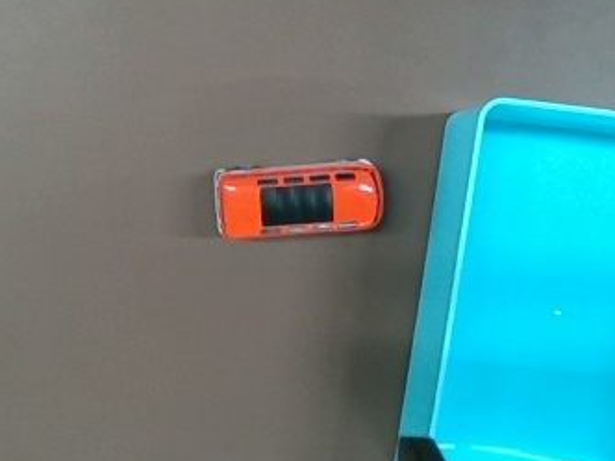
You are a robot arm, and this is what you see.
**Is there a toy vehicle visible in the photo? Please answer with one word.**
Yes

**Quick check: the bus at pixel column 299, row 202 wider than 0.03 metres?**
Yes.

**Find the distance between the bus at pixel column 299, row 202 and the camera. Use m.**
0.499 metres.

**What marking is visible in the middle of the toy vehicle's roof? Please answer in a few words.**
A dark rectangular panel

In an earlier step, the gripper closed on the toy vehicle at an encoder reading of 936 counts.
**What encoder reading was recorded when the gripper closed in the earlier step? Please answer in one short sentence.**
The recorded encoder reading was 936 counts.

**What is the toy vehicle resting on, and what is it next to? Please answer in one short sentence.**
The toy vehicle is on a brown surface next to a blue container.

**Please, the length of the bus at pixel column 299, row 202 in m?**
0.117 metres.

